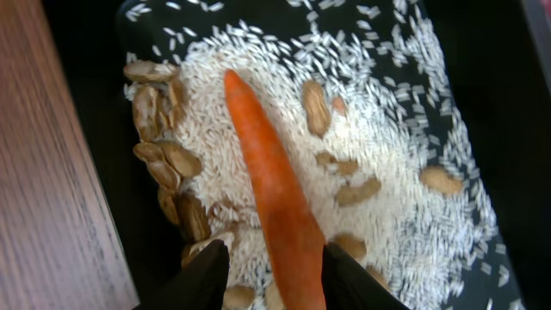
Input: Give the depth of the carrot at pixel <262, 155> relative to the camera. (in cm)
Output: About 13.2 centimeters
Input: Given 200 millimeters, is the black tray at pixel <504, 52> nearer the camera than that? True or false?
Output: True
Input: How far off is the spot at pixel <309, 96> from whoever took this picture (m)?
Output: About 0.151 meters
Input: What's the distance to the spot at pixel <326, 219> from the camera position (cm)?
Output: About 14.7 centimeters
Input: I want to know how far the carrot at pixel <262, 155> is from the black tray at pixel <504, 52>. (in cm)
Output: About 12.0 centimeters
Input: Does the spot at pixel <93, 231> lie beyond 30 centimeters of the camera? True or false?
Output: False
